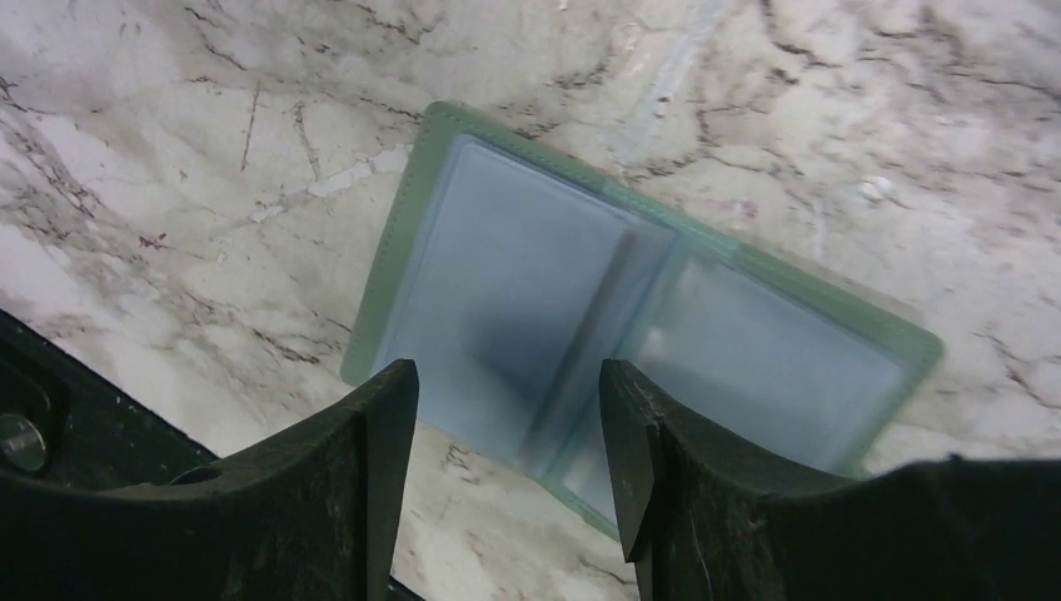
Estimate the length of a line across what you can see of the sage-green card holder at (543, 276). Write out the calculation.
True span ≈ 16.7 cm
Edge pixels: (380, 242), (850, 472)
Span in the image = √((850 - 380)² + (472 - 242)²) = 523 px
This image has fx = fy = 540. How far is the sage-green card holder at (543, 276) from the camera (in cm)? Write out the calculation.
Distance from the camera = focal length × true span / span in the image = 540 × 16.7 / 523 = 17.2 cm
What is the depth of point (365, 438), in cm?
10.3
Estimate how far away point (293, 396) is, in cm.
21.4
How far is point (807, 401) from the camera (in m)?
0.16
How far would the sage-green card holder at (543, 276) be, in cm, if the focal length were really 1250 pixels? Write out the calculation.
Distance from the camera = focal length × true span / span in the image = 1250 × 16.7 / 523 = 39.9 cm
